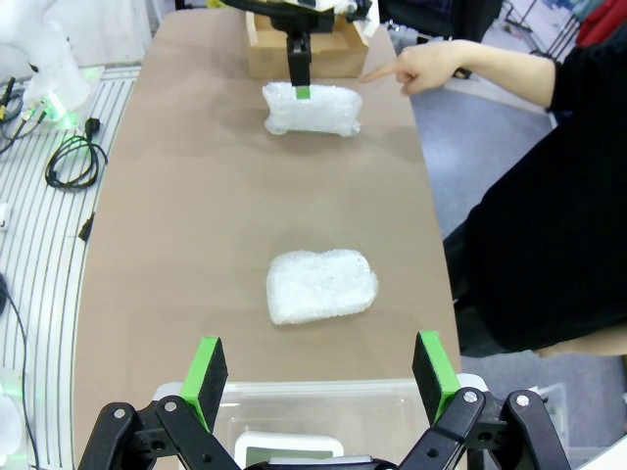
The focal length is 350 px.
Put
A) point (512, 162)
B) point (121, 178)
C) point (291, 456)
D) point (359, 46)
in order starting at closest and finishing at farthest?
point (291, 456), point (121, 178), point (359, 46), point (512, 162)

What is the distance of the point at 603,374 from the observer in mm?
1534

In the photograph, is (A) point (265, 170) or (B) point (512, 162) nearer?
(A) point (265, 170)

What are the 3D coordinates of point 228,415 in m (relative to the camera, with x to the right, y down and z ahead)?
(-0.118, 0.240, 0.447)

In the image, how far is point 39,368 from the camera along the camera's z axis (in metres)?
0.52

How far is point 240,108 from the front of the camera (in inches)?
25.58

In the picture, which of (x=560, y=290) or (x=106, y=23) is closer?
(x=560, y=290)

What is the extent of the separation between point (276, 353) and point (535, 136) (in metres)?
2.58

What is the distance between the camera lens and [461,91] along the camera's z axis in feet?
7.17

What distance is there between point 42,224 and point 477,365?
1.69 m

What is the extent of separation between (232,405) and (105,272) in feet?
0.92

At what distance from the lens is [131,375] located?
43.9 centimetres

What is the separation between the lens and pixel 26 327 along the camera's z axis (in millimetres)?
542

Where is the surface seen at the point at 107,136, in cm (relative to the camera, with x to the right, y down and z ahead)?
(-49.3, -25.3, 72.9)

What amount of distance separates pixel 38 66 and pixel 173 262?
23.91 inches

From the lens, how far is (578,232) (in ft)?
1.42

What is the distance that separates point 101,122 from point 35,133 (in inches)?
8.24

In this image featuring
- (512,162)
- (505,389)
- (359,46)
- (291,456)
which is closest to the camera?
(291,456)

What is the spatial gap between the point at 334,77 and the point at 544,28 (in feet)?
13.43

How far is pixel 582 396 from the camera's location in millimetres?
1469

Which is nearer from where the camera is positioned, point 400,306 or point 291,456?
point 291,456

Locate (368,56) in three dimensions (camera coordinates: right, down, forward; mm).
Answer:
(131, -448, 774)

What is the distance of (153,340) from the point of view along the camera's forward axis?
1.526 ft
